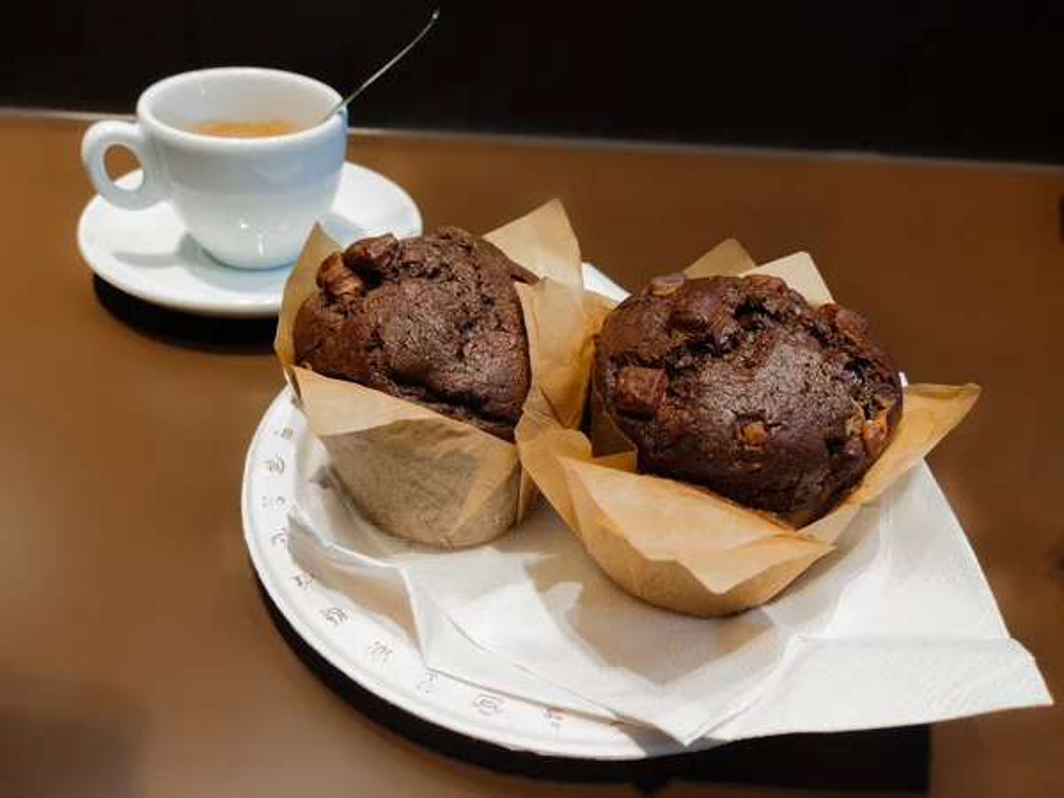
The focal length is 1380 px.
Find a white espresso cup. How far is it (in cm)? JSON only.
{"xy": [231, 171], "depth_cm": 44.3}
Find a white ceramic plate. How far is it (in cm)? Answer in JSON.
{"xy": [380, 644], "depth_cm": 33.2}
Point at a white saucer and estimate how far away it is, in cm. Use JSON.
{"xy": [195, 273], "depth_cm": 47.3}
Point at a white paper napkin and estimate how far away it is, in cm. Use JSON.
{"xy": [688, 667], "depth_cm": 33.4}
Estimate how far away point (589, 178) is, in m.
0.596
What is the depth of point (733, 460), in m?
0.339
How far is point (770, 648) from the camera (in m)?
0.332
